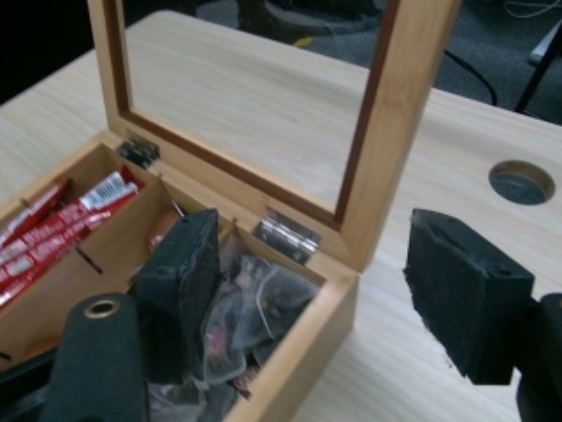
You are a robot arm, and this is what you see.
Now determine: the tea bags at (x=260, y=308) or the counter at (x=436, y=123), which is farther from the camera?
counter
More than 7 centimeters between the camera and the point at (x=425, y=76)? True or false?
true
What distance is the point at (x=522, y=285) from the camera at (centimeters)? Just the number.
6.4
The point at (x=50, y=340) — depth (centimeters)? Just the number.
23.1
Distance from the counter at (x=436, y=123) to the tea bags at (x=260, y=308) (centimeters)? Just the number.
26.9
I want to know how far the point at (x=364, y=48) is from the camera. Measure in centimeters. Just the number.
16.3
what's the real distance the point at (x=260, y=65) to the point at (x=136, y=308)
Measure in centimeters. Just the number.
16.2
